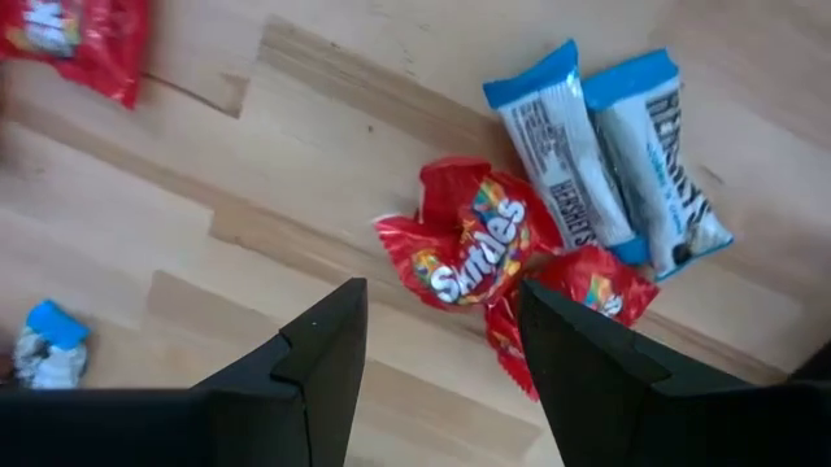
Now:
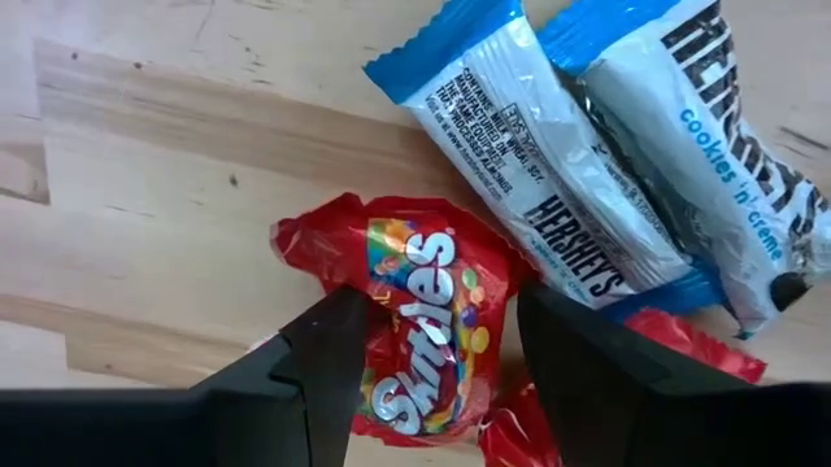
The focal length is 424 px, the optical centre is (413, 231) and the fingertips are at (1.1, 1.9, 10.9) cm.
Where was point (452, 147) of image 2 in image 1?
[520, 140]
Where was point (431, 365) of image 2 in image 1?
[479, 270]
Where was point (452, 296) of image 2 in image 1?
[511, 240]
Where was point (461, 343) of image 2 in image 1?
[504, 266]
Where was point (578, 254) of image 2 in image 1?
[573, 217]
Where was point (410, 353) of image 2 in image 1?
[466, 258]
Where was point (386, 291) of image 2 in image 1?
[472, 220]
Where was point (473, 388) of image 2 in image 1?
[497, 290]
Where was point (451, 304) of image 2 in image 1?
[508, 244]
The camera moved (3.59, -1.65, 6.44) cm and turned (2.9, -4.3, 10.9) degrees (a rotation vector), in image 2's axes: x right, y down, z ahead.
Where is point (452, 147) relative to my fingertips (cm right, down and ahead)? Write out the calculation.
Same point in image 1: (520, 140)
Lens distortion: small
Without the rotation = (520, 140) rotated by (-2.9, 4.3, -10.9) degrees = (536, 139)
Disparity in x = 536 - 452 = 84 px
Pixels from centre = 536 - 413 = 123 px
Depth = (focal length × move right - pixels from centre × move ahead) / disparity = (424 × 3.59 - 123 × 6.44) / 84 = (1522.16 - 792.12) / 84 = 730.04 / 84 = 8.7 cm
Right of the camera = (x - centre x) × depth / focal length = (452 - 413) × 8.7 / 424 = 0.8 cm
Down from the camera = (y - centre y) × depth / focal length = (147 - 231) × 8.7 / 424 = -1.7 cm
Offset = (right, down, depth) - fingertips = (0.8, -1.7, 8.7) - (1.1, 1.9, 10.9) = (-0.3, -3.6, -2.2) cm
If I closed now, would that point be between the fingertips? no
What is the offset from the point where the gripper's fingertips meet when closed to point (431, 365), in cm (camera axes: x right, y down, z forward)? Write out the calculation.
Same point in image 1: (479, 270)
Lens distortion: small
Without the rotation = (479, 270) rotated by (-2.9, 4.3, -10.9) degrees = (521, 276)
Disparity in x = 521 - 431 = 90 px
Pixels from centre = 521 - 413 = 108 px
Depth = (focal length × move right - pixels from centre × move ahead) / disparity = (424 × 3.59 - 108 × 6.44) / 90 = (1522.16 - 695.52) / 90 = 826.64 / 90 = 9.2 cm
Right of the camera = (x - centre x) × depth / focal length = (431 - 413) × 9.2 / 424 = 0.4 cm
Down from the camera = (y - centre y) × depth / focal length = (365 - 231) × 9.2 / 424 = 2.9 cm
Offset = (right, down, depth) - fingertips = (0.4, 2.9, 9.2) - (1.1, 1.9, 10.9) = (-0.7, 1.0, -1.7) cm
If I closed now, would that point be between the fingertips? yes
